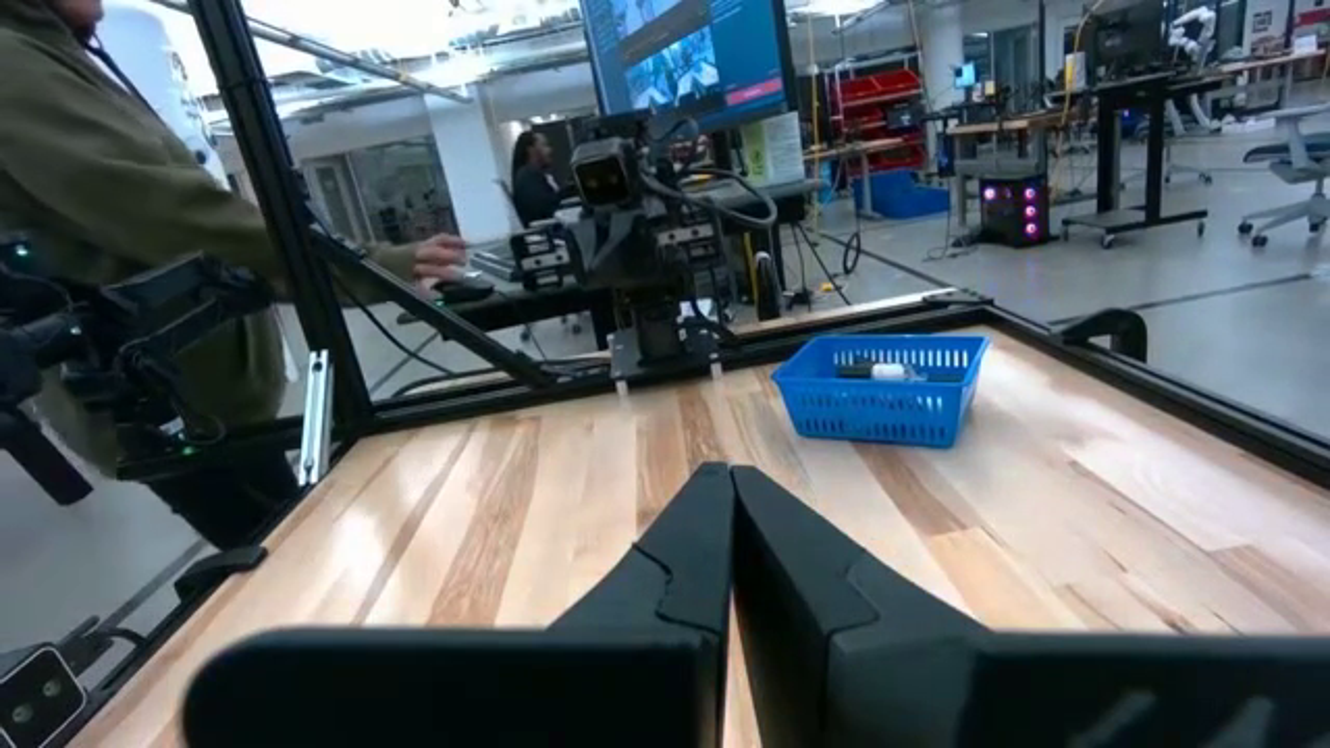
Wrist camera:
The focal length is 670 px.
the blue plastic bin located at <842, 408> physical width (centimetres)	14.4
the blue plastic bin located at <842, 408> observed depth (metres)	0.528
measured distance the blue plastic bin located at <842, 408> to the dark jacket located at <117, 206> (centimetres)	80.6
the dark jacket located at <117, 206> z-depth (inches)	29.1
